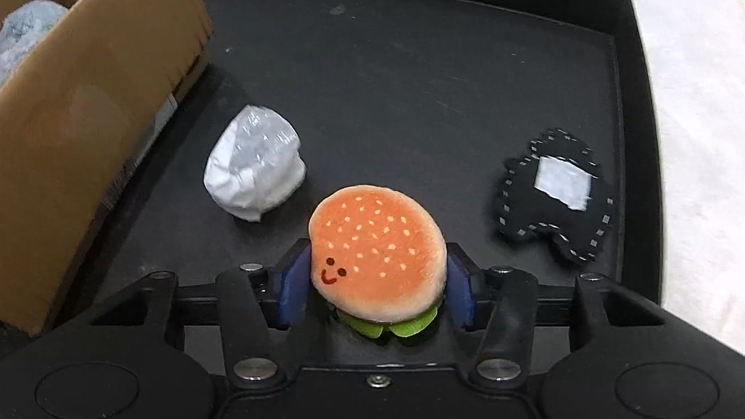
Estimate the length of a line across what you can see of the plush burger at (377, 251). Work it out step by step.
Physical span ≈ 4.9 cm
Edge pixels: (375, 186), (381, 335)
Span in pixels = sqrt((381 - 375)^2 + (335 - 186)^2) = 149 px
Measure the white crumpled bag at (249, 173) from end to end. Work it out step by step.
Physical span ≈ 4.5 cm
Edge pixels: (222, 208), (289, 123)
Span in pixels = sqrt((289 - 222)^2 + (208 - 123)^2) = 108 px
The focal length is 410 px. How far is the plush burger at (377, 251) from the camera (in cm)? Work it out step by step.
Distance from the camera = focal length * physical span / span in pixels = 410 * 4.9 / 149 = 13.5 cm
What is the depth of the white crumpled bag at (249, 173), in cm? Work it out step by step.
Distance from the camera = focal length * physical span / span in pixels = 410 * 4.5 / 108 = 17.1 cm
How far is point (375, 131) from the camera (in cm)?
20.7
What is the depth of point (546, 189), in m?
0.171
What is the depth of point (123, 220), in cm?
18.9
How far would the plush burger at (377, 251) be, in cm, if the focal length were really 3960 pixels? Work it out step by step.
Distance from the camera = focal length * physical span / span in pixels = 3960 * 4.9 / 149 = 130.2 cm
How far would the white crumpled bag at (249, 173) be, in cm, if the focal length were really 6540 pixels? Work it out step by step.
Distance from the camera = focal length * physical span / span in pixels = 6540 * 4.5 / 108 = 272.5 cm
